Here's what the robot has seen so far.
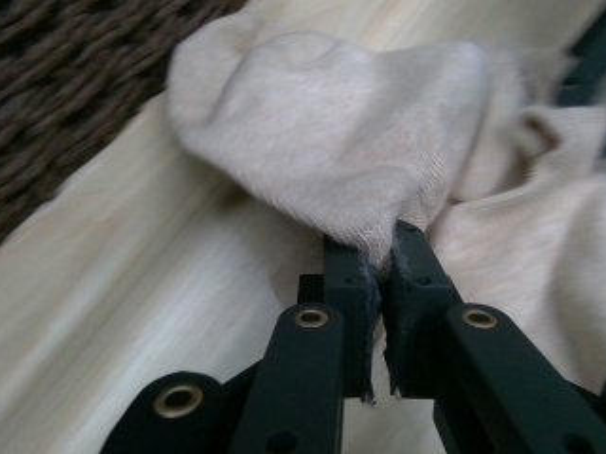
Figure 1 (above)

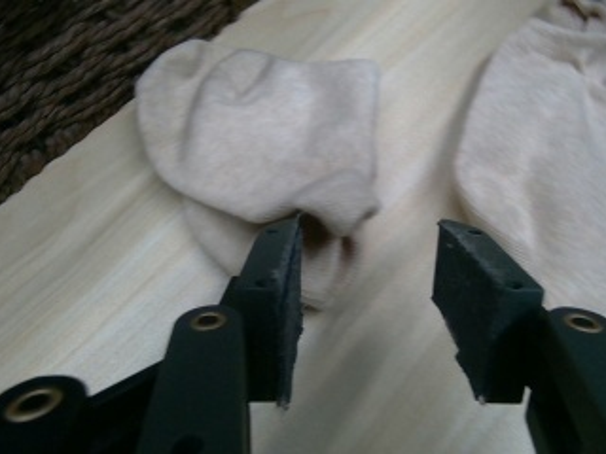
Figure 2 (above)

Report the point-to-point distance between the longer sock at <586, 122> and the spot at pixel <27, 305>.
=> Roughly 221 mm in a straight line.
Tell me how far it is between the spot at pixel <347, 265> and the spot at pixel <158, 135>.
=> That's roughly 88 mm.
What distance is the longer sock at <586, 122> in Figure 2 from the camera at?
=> It's 160 mm away.
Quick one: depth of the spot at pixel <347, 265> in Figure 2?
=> Roughly 140 mm from the viewpoint.
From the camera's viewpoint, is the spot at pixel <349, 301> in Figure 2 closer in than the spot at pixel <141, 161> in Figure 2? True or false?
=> True.
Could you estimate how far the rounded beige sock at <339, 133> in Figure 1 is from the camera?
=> The rounded beige sock at <339, 133> in Figure 1 sits about 101 mm away.
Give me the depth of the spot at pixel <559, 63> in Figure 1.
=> Somewhere near 114 mm.
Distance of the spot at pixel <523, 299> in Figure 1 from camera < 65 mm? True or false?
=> False.
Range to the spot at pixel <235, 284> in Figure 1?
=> Depth: 120 mm.
